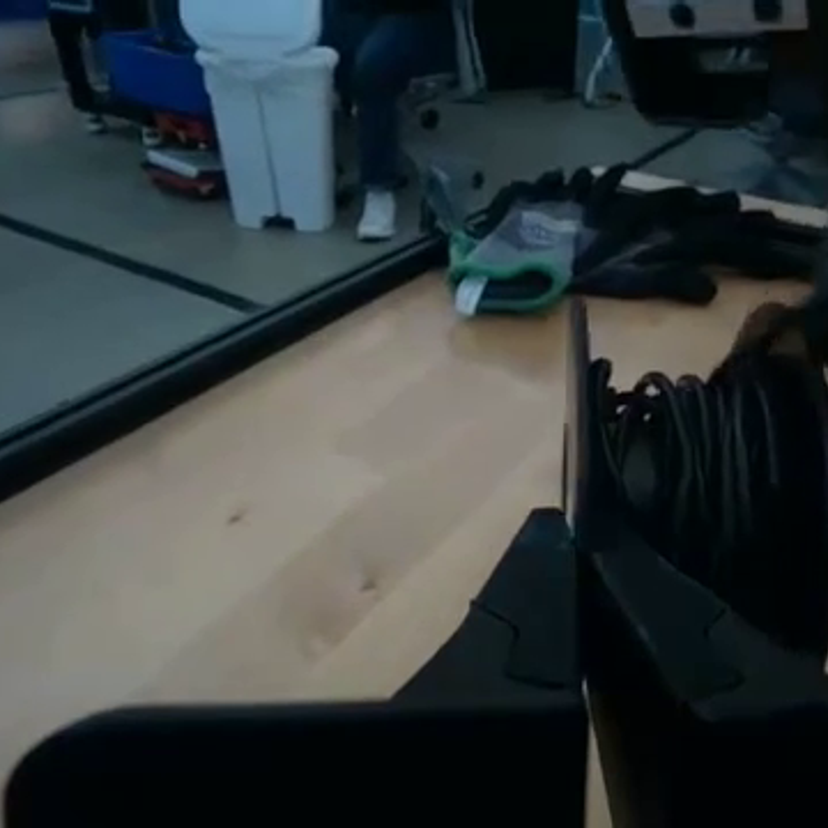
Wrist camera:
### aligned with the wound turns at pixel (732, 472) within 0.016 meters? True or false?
false

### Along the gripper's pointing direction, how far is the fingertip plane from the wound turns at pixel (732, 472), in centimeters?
Roughly 1.8 centimeters.

